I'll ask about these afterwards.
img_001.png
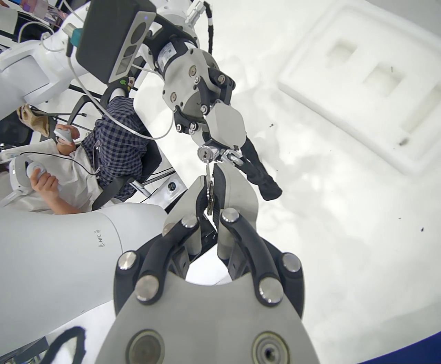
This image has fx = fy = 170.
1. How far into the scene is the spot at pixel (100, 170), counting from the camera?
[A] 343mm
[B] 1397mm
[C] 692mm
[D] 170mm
[C] 692mm
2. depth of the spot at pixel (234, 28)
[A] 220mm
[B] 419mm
[B] 419mm
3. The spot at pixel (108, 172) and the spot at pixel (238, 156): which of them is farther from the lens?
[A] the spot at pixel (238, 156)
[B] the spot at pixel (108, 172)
[B] the spot at pixel (108, 172)
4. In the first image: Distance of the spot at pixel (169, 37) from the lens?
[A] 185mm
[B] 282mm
[A] 185mm
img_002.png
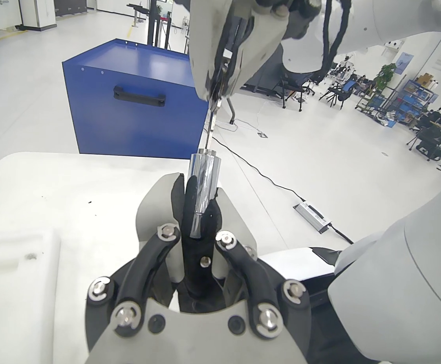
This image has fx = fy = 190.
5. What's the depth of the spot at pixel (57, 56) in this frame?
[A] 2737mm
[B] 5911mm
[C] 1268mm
[A] 2737mm
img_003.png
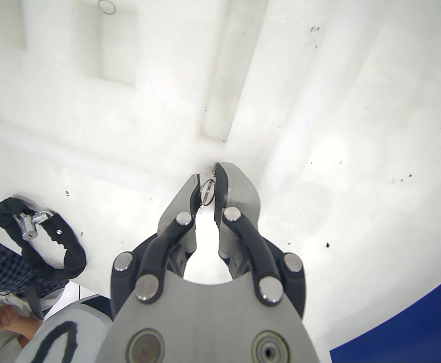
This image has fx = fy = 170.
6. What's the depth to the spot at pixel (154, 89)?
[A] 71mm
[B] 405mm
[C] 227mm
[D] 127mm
[D] 127mm
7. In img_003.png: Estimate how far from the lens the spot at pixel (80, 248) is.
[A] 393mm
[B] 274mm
[B] 274mm
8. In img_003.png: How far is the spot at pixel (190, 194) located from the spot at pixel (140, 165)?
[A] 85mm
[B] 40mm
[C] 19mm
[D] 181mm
[A] 85mm
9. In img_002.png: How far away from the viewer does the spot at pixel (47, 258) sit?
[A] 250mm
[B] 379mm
[A] 250mm
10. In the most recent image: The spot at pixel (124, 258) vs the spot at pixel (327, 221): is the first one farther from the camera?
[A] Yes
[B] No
[B] No
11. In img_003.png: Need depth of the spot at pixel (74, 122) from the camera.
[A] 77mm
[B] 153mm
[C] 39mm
[B] 153mm
